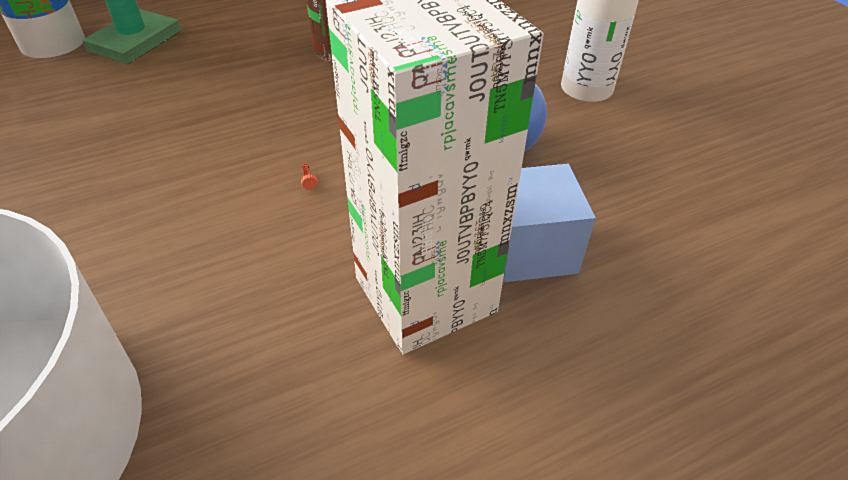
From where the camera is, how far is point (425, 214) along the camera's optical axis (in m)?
0.288

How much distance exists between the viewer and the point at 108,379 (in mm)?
295

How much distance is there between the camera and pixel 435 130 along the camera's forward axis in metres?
0.255

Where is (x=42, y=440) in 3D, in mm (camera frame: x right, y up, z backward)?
(-157, -83, -251)

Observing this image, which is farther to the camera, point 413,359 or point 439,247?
point 413,359

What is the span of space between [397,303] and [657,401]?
0.158 meters

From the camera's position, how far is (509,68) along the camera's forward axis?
9.92 inches

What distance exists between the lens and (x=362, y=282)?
39.2cm

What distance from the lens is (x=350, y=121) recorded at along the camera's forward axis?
0.295 m

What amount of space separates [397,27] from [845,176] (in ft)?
1.373

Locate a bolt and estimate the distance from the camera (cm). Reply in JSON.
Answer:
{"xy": [308, 178], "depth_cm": 45.7}

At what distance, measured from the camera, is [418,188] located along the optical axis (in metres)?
0.273

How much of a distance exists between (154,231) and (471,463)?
274 mm

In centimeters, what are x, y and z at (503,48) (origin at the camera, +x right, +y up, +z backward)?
(3.2, 7.7, -24.3)

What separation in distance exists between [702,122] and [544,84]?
14.3 cm

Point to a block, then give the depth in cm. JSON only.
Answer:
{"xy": [548, 225], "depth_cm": 37.0}

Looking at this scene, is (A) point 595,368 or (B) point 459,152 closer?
(B) point 459,152

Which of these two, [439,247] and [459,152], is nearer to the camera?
[459,152]

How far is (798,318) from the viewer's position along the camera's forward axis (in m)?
0.386
